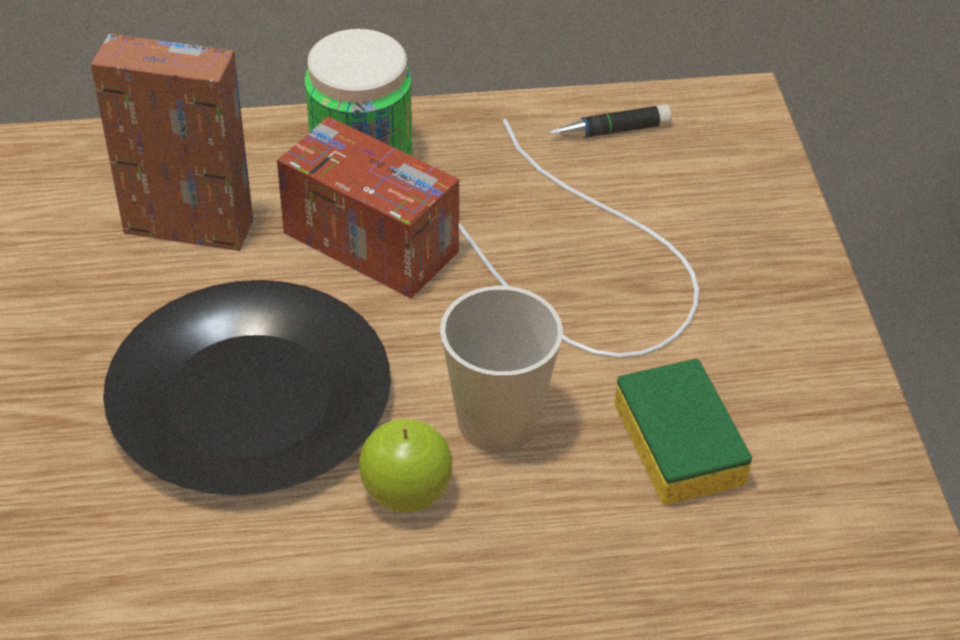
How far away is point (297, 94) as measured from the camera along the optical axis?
8.983ft

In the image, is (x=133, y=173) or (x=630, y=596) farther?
(x=133, y=173)

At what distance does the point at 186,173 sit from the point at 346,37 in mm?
170

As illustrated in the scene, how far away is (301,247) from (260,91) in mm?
1556

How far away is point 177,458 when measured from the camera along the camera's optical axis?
3.552 ft

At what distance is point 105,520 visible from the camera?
106.1cm

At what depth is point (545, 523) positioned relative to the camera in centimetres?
106.6

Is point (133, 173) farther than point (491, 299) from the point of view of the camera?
Yes

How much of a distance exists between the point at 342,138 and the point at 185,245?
0.147 metres

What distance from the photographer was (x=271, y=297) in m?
1.183

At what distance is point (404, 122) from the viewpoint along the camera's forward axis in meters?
1.257

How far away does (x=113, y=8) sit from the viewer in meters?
2.895

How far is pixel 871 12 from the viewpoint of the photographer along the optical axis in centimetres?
292.6

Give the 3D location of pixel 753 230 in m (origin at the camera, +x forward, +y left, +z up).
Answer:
(1.261, -0.212, 0.069)

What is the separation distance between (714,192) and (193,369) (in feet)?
1.427

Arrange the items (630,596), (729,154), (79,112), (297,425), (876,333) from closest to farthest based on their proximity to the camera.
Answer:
(630,596) < (297,425) < (876,333) < (729,154) < (79,112)

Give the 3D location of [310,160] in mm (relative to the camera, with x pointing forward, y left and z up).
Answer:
(1194, 124, 117)
